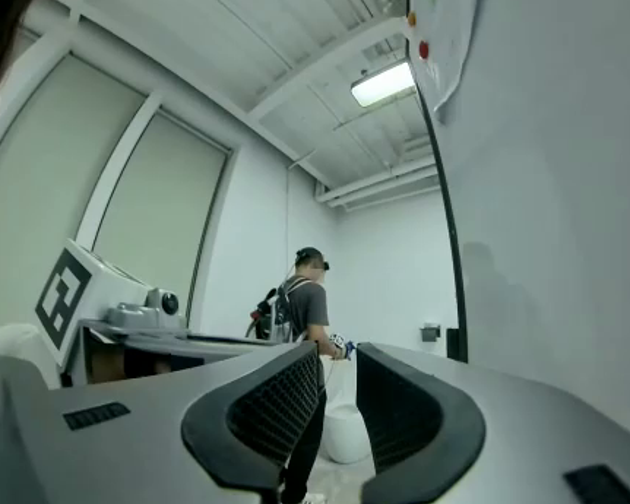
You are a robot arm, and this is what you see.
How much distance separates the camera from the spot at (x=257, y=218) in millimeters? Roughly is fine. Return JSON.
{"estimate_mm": 1978}
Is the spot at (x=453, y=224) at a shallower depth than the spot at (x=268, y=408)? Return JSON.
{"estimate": false}
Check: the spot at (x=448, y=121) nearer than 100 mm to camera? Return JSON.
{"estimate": false}
